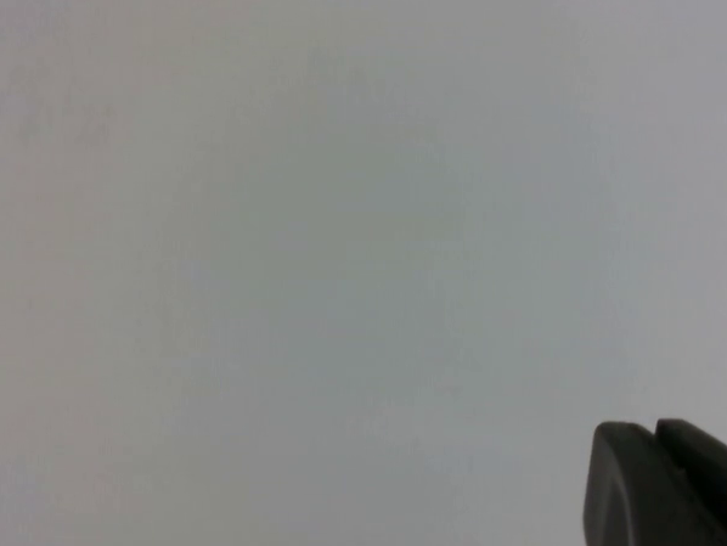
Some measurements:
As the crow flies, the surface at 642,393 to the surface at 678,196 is 15.2 centimetres.
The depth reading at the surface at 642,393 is 56.5 centimetres.
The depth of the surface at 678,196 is 55.5 centimetres.
